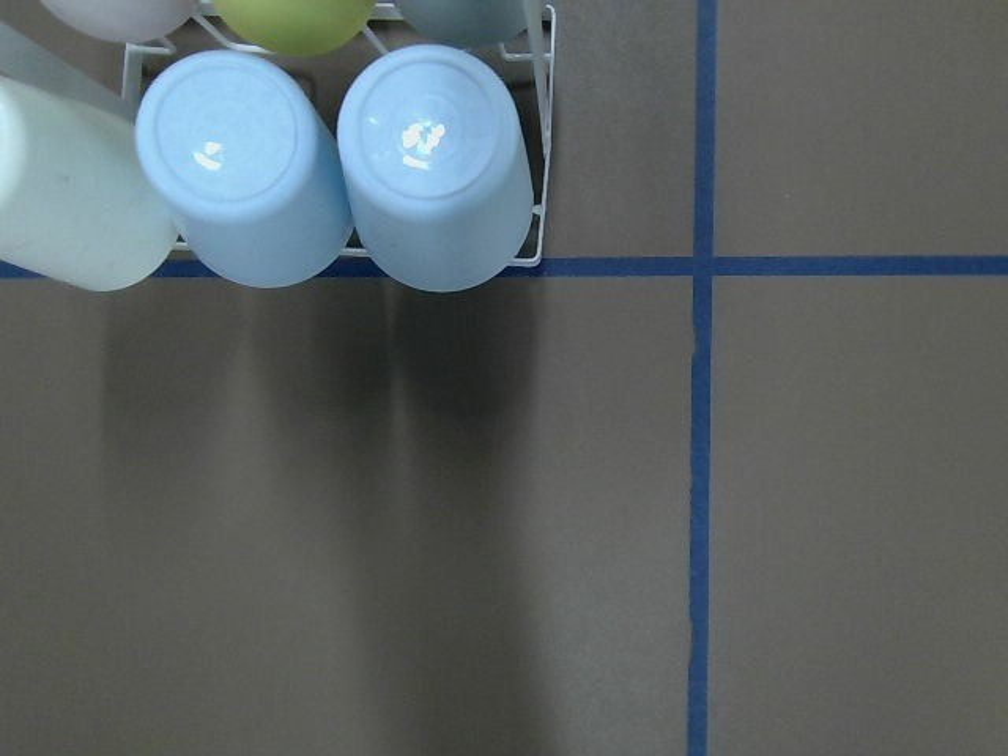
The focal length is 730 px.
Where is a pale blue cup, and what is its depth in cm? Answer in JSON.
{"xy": [237, 148], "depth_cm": 23.6}
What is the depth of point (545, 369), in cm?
38.1
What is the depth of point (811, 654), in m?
0.369
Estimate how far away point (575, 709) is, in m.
0.378
